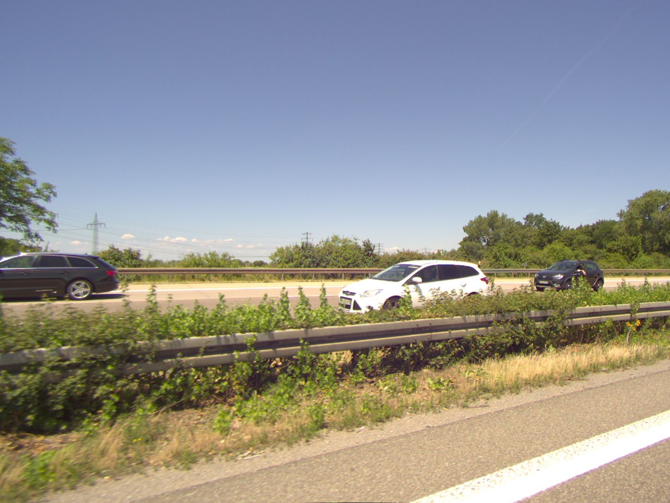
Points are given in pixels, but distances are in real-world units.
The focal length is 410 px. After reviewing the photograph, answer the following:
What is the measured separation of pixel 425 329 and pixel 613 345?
353 centimetres

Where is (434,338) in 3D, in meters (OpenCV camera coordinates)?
(1.43, 1.19, 5.85)

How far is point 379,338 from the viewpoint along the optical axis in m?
5.09

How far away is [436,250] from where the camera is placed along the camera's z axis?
34.3 metres

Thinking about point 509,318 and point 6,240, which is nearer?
point 509,318

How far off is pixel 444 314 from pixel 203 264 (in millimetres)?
21461

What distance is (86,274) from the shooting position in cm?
1350

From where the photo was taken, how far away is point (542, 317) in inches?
258

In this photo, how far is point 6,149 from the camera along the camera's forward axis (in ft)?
70.2

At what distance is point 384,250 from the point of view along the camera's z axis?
32.2 metres

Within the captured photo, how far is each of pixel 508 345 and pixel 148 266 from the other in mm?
12012

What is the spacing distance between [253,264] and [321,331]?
73.2 ft

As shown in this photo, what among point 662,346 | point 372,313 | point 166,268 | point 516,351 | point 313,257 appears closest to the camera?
point 372,313

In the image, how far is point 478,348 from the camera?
5.85 meters

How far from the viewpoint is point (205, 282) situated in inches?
778

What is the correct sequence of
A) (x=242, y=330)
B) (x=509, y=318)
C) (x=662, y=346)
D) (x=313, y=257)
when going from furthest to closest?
(x=313, y=257) > (x=662, y=346) > (x=509, y=318) > (x=242, y=330)

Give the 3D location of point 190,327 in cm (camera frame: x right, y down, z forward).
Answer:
(-143, 72, 417)

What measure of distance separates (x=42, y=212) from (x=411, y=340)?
25.1 metres

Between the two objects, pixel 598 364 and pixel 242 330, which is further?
pixel 598 364

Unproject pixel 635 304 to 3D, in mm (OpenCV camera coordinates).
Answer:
(5948, 1003, 7858)

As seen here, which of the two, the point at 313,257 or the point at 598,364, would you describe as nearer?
the point at 598,364

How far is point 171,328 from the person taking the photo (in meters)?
4.06

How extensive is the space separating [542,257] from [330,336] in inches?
1574
